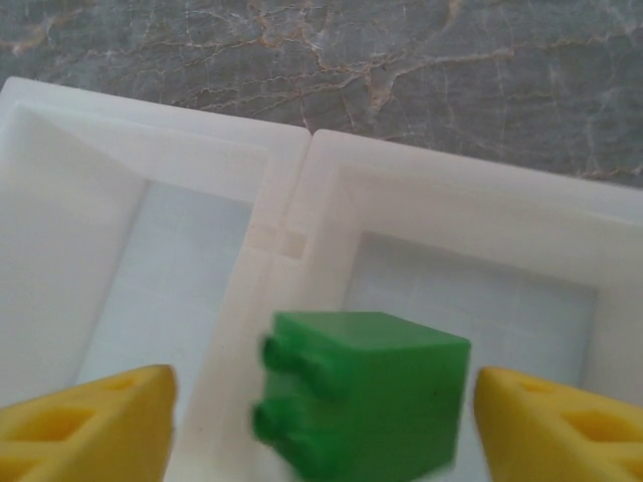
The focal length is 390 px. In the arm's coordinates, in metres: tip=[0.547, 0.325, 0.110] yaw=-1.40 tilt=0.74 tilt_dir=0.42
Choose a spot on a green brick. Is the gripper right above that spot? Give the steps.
Green brick: pixel (362, 402)
Going straight down, the gripper lands at: (327, 385)
Gap right in the image ≈ 0.010 m
Gap up in the image ≈ -0.002 m
Image right, in the arm's axes = (cos(yaw), sin(yaw)) = (cos(-1.40), sin(-1.40)) = (0.170, -0.985)
Image up, in the arm's axes = (-sin(yaw), cos(yaw)) = (0.985, 0.170)
Move = gap right × image right + gap up × image up = 0.010 × (0.170, -0.985) + (-0.002) × (0.985, 0.170) = (0.000, -0.010) m
New position = tip + move = (0.547, 0.325) + (0.000, -0.010) = (0.547, 0.315) m
Length of the move = √(0.000² + (-0.010)²) = 0.010 m
Lined up (within 0.02 m)? 0.010 < 0.02, so yes
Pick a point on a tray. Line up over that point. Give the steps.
Tray: pixel (286, 241)
Going straight down, the gripper lands at: (327, 385)
Gap right in the image ≈ -0.012 m
Gap up in the image ≈ 0.037 m
Image right, in the arm's axes = (cos(yaw), sin(yaw)) = (cos(-1.40), sin(-1.40)) = (0.170, -0.985)
Image up, in the arm's axes = (-sin(yaw), cos(yaw)) = (0.985, 0.170)
Move = gap right × image right + gap up × image up = -0.012 × (0.170, -0.985) + 0.037 × (0.985, 0.170) = (0.034, 0.018) m
New position = tip + move = (0.547, 0.325) + (0.034, 0.018) = (0.581, 0.343) m
Length of the move = √(0.034² + 0.018²) = 0.038 m
Lined up before the move (within 0.02 m)? 0.038 ≥ 0.02, so no
